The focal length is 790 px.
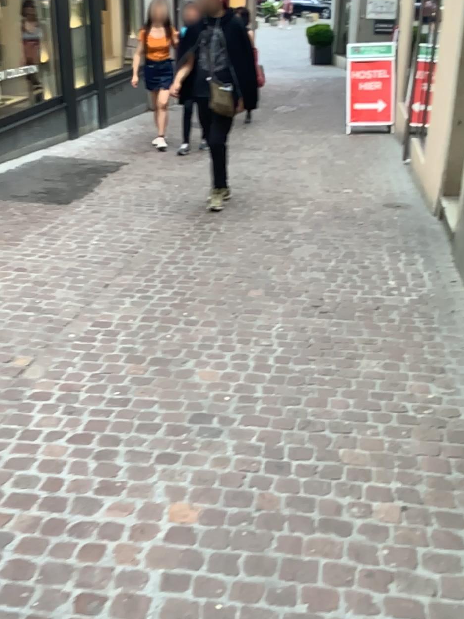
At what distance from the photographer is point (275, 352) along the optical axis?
3704mm

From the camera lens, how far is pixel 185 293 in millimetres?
4507

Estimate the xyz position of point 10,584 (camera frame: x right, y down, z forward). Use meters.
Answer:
(-0.61, 0.76, 2.17)

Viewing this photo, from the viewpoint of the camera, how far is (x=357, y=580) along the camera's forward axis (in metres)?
2.18

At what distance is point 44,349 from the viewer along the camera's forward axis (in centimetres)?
373

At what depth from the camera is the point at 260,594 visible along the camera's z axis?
6.99 ft

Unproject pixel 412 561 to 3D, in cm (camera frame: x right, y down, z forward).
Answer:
(52, 72, 226)

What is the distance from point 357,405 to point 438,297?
148cm

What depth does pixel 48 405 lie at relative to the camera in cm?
320

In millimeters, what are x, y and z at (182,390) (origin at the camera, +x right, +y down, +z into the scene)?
(-211, 341, 3330)

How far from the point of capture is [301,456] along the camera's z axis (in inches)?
111

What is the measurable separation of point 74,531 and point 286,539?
65cm

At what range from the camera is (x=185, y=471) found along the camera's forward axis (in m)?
2.73

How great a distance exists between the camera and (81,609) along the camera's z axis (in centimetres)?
208
